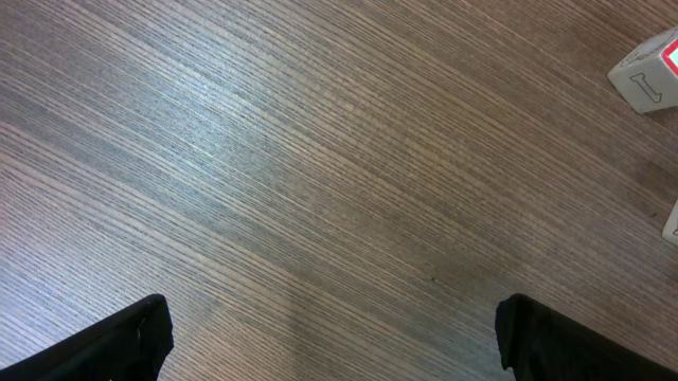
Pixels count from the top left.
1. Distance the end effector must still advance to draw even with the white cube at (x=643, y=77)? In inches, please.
4.5 inches
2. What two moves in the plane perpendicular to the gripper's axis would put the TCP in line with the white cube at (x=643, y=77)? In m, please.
Right by 0.158 metres, then up by 0.048 metres
